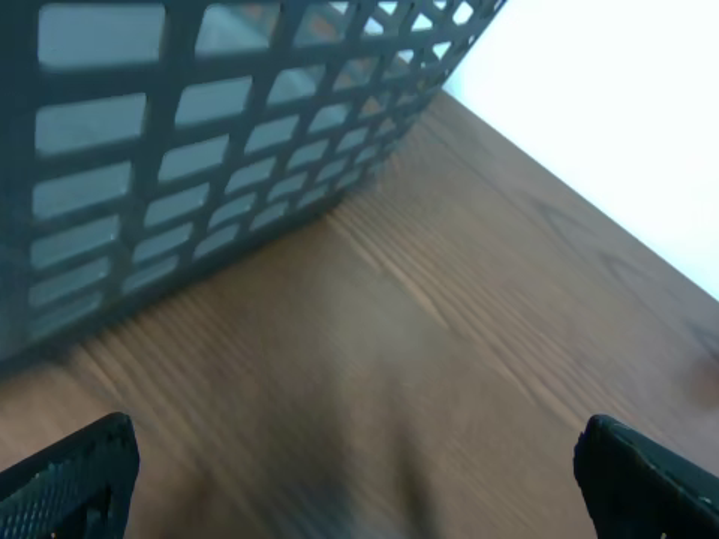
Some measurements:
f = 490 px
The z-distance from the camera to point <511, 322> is 36.9 cm.
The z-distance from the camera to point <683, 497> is 6.6 cm.
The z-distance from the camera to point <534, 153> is 59.3 cm.
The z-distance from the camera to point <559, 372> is 35.7 cm.
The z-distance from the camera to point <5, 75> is 8.8 cm.
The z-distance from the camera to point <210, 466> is 21.3 cm.
